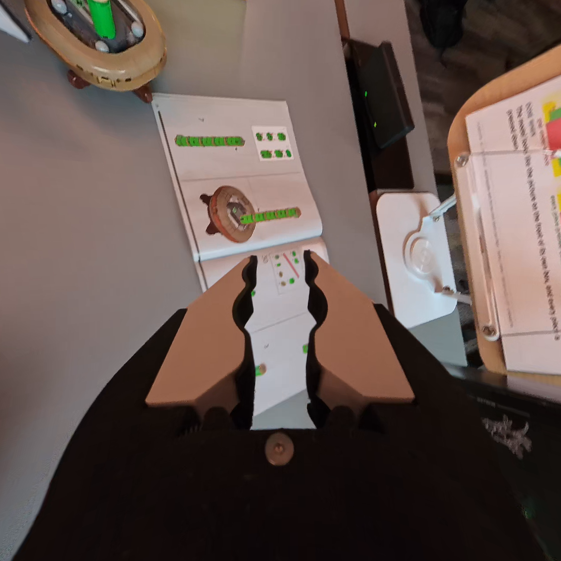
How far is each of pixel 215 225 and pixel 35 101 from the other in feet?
0.644

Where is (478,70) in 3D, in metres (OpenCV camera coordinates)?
(1.569, -1.665, 1.909)

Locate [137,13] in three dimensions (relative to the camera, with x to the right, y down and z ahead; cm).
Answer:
(-13.5, -25.0, 22.9)

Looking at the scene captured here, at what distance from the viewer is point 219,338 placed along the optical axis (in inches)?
3.21

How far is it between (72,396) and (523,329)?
45.4 cm

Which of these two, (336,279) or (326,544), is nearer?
(326,544)

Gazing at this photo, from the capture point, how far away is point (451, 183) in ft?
5.372

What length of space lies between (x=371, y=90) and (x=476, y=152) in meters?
0.217

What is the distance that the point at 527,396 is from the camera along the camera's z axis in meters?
0.192

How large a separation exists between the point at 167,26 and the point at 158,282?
30.3 cm

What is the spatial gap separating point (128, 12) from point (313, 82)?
0.798ft

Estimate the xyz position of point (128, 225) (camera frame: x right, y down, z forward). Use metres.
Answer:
(-0.160, -0.057, 0.256)

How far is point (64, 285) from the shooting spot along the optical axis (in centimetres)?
23.2

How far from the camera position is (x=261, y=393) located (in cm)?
30.0

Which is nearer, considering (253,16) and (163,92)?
(163,92)

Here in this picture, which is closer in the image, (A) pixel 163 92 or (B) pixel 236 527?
(B) pixel 236 527

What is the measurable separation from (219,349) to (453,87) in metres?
2.556

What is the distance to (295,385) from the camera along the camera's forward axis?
12.58 inches

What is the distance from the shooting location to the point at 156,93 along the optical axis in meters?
0.277

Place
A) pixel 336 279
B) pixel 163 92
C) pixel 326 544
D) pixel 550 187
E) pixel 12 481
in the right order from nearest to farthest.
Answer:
1. pixel 326 544
2. pixel 336 279
3. pixel 12 481
4. pixel 550 187
5. pixel 163 92

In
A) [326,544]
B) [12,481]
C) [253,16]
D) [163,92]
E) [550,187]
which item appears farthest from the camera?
[253,16]

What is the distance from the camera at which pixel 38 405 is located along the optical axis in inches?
8.59

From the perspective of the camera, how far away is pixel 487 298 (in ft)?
0.861
